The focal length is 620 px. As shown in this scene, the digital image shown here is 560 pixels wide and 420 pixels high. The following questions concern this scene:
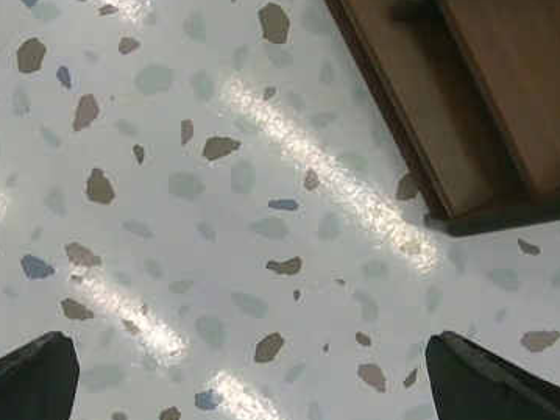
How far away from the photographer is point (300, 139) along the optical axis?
0.337 metres

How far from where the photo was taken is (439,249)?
1.129 feet

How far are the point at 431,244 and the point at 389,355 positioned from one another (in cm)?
6.7

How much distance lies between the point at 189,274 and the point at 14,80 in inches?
5.48

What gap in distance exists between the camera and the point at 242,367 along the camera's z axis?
1.122ft

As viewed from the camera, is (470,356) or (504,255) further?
(504,255)

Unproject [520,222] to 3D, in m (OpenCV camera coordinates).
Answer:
(0.100, 0.006, 0.261)

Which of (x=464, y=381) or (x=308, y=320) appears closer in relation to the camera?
(x=464, y=381)

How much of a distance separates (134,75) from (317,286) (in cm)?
15.1

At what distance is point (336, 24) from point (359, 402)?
8.21 inches

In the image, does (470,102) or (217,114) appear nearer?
(470,102)

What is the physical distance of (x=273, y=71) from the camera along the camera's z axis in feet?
1.099

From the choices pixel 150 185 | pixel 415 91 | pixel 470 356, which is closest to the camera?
pixel 470 356

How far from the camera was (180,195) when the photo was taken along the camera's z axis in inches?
13.21

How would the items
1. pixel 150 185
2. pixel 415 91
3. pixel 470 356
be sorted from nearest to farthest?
pixel 470 356, pixel 415 91, pixel 150 185

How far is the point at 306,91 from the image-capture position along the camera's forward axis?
1.103 ft

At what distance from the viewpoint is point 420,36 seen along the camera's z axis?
0.961ft

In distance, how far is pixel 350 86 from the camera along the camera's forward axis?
0.337 m

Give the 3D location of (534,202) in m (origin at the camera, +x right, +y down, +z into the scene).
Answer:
(0.103, -0.003, 0.253)

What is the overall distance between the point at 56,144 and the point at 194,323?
0.123 metres

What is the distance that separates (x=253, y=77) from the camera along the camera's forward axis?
33.5 centimetres

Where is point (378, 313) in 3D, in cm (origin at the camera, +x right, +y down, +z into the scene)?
(5.5, 5.8, 34.4)

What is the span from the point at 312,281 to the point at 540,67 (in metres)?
0.156
